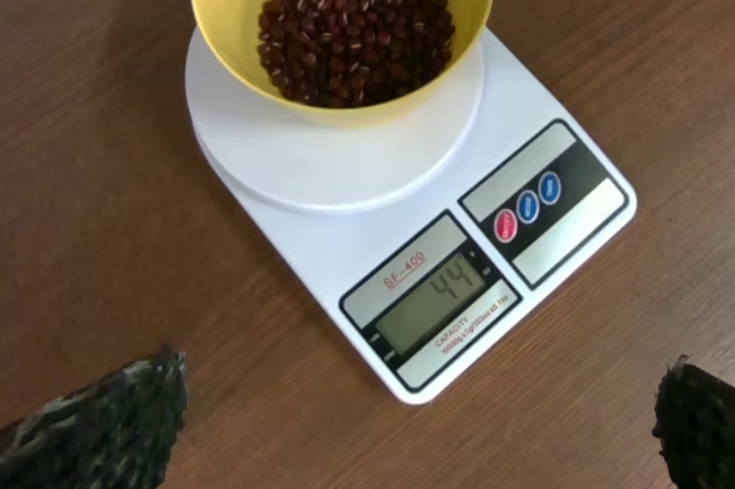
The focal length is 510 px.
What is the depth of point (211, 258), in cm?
25.9
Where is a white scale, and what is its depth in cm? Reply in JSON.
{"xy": [432, 214], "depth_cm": 24.3}
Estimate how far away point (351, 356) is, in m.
0.250
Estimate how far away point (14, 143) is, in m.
0.272
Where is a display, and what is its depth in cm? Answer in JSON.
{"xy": [438, 297], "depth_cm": 23.8}
